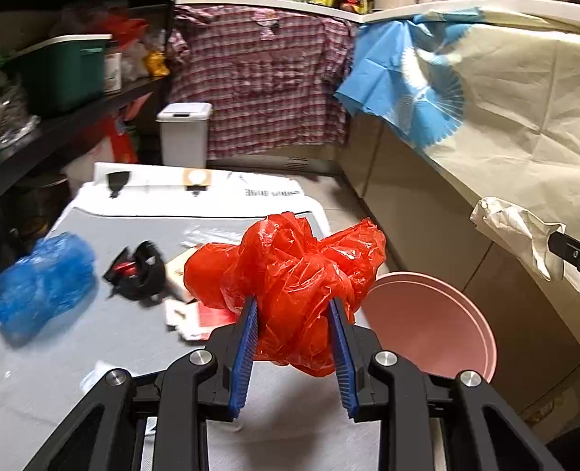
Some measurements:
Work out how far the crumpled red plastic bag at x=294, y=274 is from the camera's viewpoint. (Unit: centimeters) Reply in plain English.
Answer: Somewhere near 11.0 centimeters.
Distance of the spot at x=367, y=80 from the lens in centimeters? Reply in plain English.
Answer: Estimated at 82.0 centimeters.
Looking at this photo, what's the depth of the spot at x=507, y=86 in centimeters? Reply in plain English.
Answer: 33.6 centimeters or so.
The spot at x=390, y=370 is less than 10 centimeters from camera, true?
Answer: yes
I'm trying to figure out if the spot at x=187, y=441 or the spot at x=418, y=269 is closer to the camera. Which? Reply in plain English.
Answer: That would be the spot at x=187, y=441.
